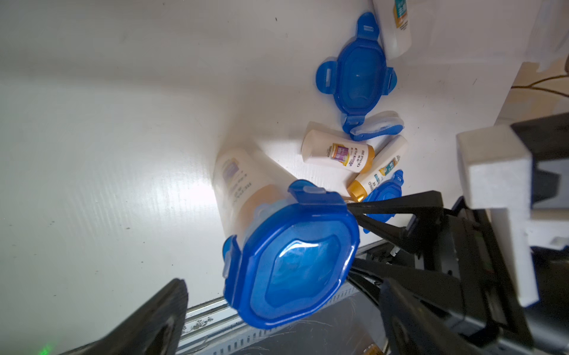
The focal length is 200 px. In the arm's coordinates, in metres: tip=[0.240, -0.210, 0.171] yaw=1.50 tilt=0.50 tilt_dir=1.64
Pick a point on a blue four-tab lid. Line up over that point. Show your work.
Blue four-tab lid: pixel (289, 269)
Going straight down, the gripper lands at: (272, 270)
Gap right in the picture ≈ 0.010 m
Gap up in the picture ≈ -0.004 m
Picture right, in the arm's axes = (cos(yaw), sin(yaw)) = (cos(1.50), sin(1.50)) = (0.071, 0.997)
Picture up, in the arm's axes = (-sin(yaw), cos(yaw)) = (-0.997, 0.071)
Move = gap right × picture right + gap up × picture up = 0.010 × (0.071, 0.997) + (-0.004) × (-0.997, 0.071) = (0.005, 0.010) m
New position = tip + move = (0.240, -0.210) + (0.005, 0.010) = (0.245, -0.200) m
Distance to move = √(0.005² + 0.010²) = 0.011 m
Lined up before moving (within 0.02 m)? 0.011 < 0.02, so yes
